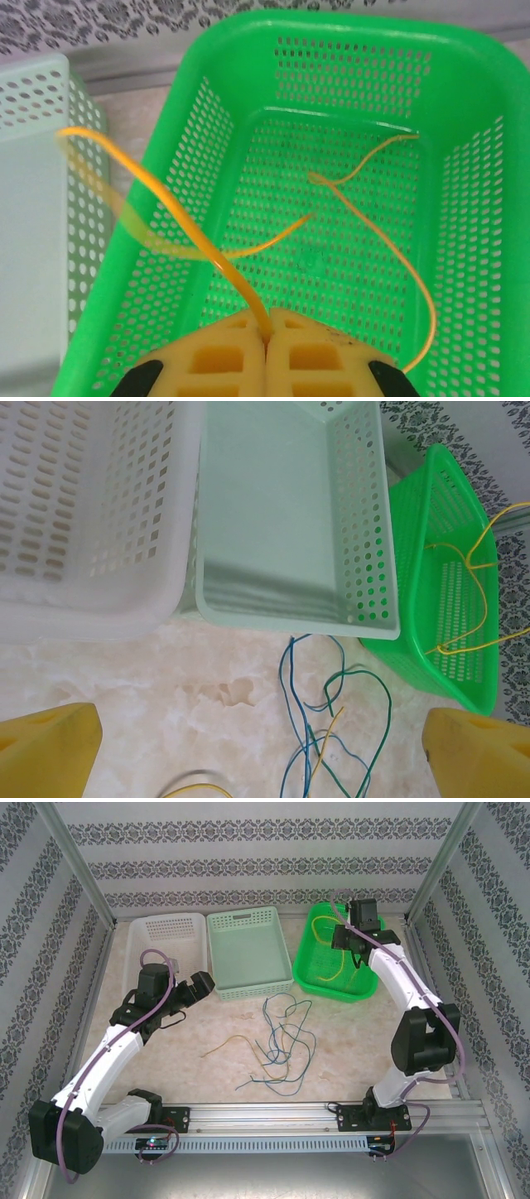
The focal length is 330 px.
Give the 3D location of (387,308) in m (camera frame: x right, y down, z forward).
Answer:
(0.102, 0.089, 0.271)

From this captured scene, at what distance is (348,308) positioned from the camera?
0.900 feet

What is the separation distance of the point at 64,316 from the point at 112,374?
0.168ft

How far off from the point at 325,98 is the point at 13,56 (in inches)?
14.59

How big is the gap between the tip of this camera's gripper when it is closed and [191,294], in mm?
210

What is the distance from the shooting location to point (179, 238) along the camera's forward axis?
268mm

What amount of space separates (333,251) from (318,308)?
5.1 centimetres

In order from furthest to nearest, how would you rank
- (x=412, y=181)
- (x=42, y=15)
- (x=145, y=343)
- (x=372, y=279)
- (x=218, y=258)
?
(x=42, y=15) > (x=412, y=181) > (x=372, y=279) > (x=145, y=343) > (x=218, y=258)

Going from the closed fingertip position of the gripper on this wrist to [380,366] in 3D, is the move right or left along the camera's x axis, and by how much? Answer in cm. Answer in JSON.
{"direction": "right", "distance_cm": 2.1}

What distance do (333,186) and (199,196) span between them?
0.124 m

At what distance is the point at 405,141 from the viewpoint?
31.9cm

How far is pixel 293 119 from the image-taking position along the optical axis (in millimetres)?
340

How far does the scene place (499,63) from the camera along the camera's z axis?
233mm

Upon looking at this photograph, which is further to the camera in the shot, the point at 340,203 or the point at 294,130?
the point at 294,130

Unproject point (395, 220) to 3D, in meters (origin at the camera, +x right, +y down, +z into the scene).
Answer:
(0.118, 0.017, 0.295)

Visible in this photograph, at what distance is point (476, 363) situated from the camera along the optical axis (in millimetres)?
198

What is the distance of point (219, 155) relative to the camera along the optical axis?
1.020 ft

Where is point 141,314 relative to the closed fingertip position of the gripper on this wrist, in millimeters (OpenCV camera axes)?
(-90, 47, 142)

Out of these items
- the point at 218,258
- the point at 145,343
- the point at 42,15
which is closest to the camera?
the point at 218,258

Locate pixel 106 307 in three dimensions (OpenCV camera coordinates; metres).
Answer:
(-0.101, 0.067, 0.206)

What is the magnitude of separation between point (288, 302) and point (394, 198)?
137mm

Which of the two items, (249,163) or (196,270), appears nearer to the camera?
(196,270)

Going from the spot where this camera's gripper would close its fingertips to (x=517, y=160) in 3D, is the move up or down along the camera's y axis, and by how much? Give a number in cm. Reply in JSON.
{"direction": "up", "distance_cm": 6.3}

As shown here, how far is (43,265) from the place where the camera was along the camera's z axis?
0.320 m

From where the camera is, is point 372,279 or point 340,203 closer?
point 372,279

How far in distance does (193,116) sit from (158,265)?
0.403 feet

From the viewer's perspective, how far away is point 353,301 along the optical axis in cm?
27.6
